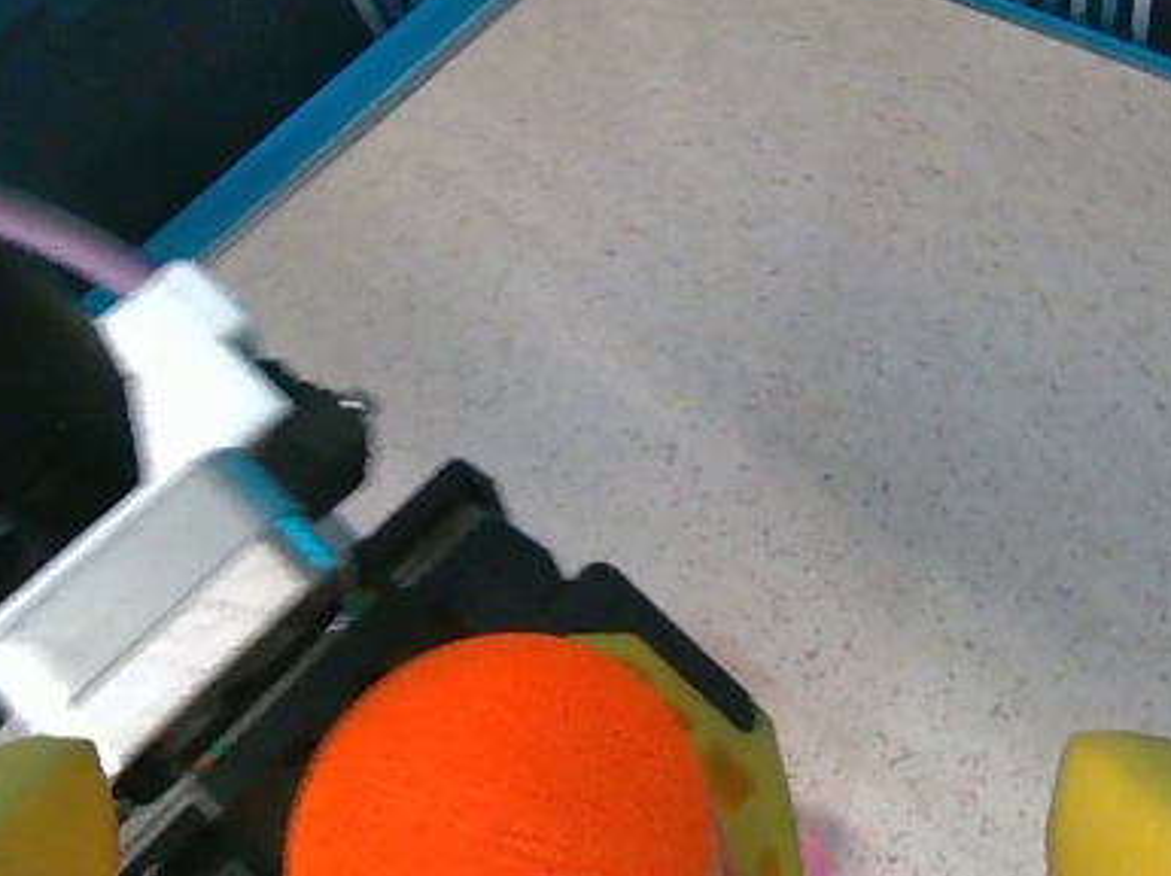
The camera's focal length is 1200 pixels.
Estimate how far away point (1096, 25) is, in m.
0.652
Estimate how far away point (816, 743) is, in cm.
47.8
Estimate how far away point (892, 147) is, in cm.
64.1
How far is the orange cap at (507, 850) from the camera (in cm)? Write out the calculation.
Physical span ≈ 4.8 cm
Endpoints: (287, 850), (713, 850)
Apparent span = 713 - 287 = 426 px
Distance from the camera = focal length × physical span / apparent span = 1200 × 4.8 / 426 = 13.5 cm
